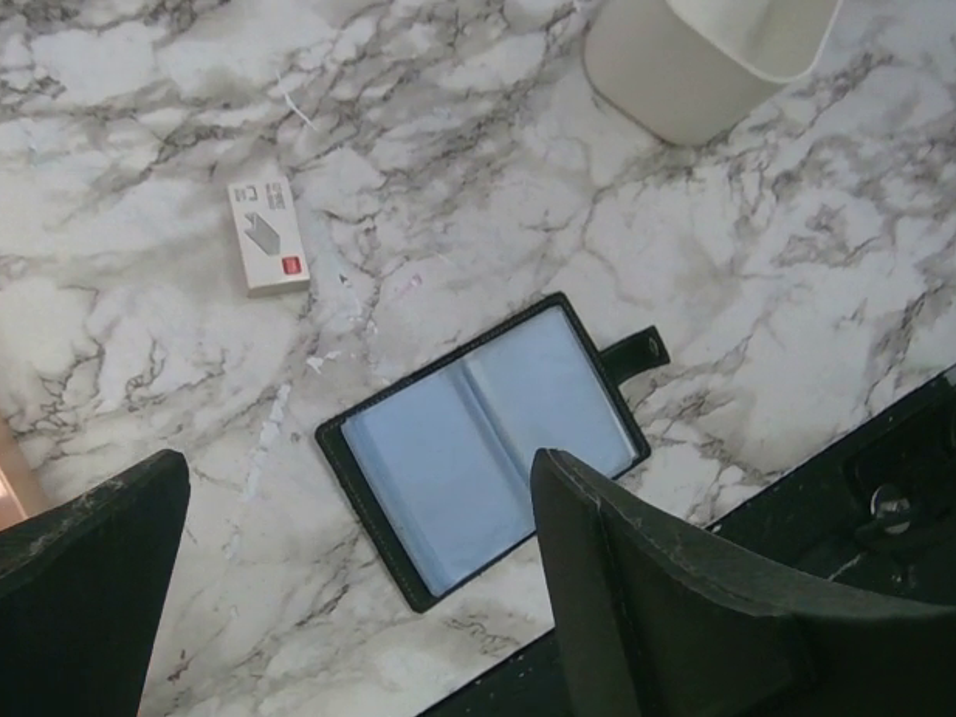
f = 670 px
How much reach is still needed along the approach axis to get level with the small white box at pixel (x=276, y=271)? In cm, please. 16.4 cm.
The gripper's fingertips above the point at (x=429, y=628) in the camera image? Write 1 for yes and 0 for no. 1.
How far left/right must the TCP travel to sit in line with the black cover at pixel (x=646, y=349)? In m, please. Right: 0.143 m.
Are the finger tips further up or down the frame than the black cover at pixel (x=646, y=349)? Down.
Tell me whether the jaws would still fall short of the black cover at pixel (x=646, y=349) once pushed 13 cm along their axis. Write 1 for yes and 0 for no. 1
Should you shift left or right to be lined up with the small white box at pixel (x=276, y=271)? Left.
